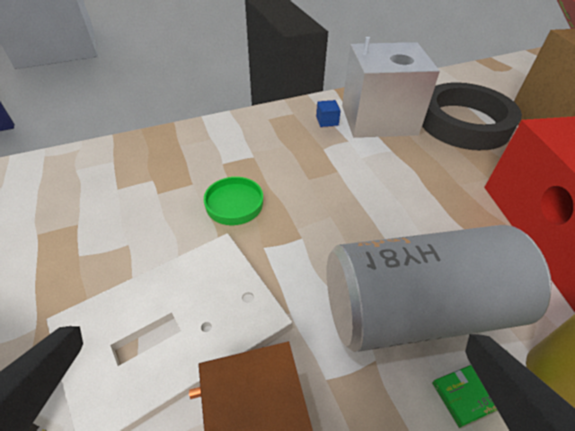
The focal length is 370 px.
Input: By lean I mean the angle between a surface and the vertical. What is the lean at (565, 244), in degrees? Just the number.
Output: 0
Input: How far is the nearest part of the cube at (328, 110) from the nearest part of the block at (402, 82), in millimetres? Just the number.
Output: 12
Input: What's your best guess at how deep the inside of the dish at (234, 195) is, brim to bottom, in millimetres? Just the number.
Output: 8
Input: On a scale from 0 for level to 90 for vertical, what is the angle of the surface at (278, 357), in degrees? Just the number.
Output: 0
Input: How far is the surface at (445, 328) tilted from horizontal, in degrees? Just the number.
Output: 78
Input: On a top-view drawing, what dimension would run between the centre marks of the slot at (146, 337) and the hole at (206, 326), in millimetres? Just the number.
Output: 38
